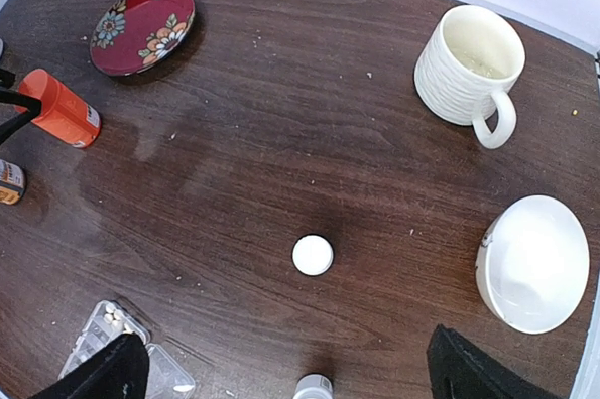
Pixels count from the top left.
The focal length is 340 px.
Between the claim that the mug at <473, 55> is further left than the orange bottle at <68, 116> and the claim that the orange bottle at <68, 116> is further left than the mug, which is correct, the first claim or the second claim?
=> the second claim
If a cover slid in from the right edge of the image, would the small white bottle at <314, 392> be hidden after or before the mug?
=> after
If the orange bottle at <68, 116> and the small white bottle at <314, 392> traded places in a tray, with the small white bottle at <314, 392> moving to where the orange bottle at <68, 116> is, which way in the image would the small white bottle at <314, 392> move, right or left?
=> left
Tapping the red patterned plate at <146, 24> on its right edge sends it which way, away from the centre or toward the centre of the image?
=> away from the centre
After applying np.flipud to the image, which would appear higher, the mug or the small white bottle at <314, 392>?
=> the small white bottle
